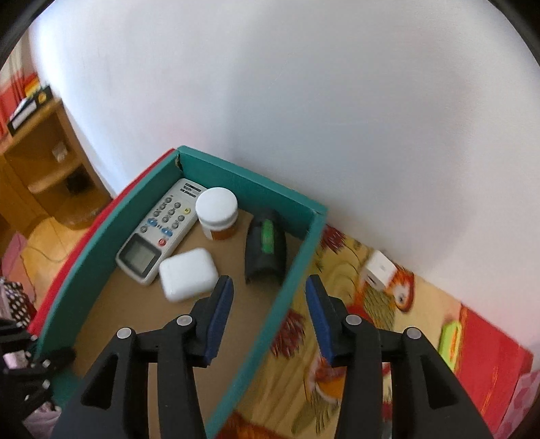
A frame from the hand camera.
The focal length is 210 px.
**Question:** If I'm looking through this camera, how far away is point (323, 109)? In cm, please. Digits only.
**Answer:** 16

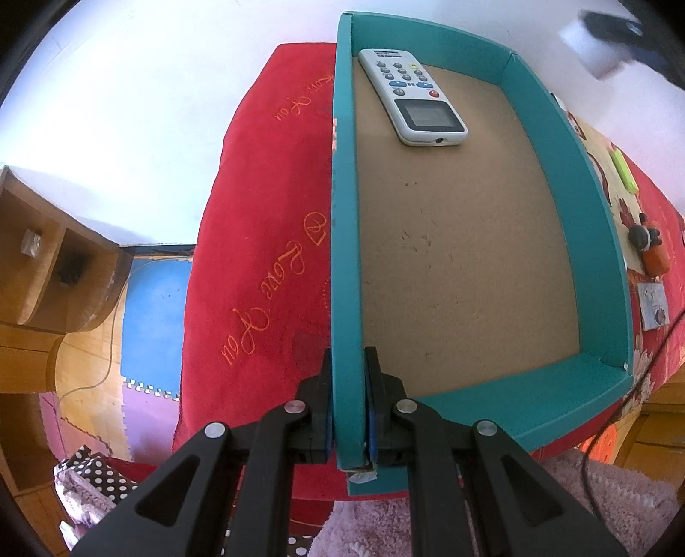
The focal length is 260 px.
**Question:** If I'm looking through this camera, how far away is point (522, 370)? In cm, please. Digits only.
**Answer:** 14

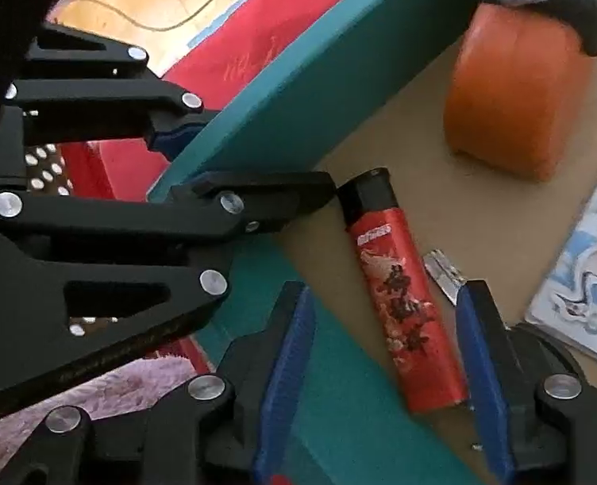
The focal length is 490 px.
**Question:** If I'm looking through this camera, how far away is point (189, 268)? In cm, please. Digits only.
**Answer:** 12

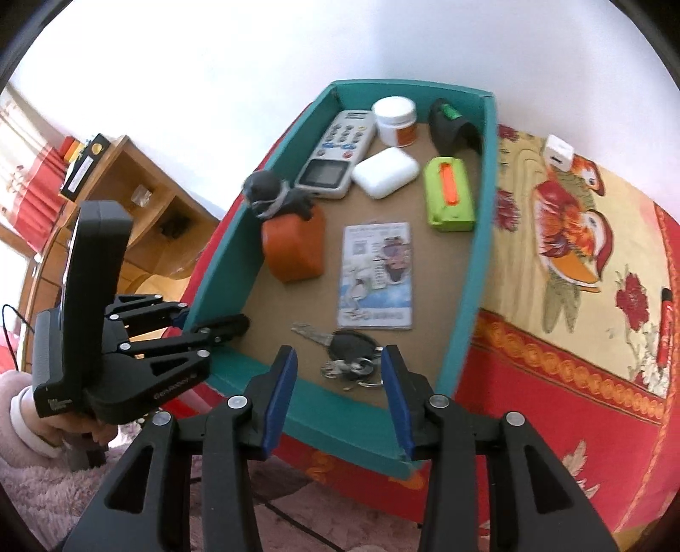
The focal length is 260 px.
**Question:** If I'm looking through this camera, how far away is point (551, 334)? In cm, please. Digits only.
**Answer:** 15

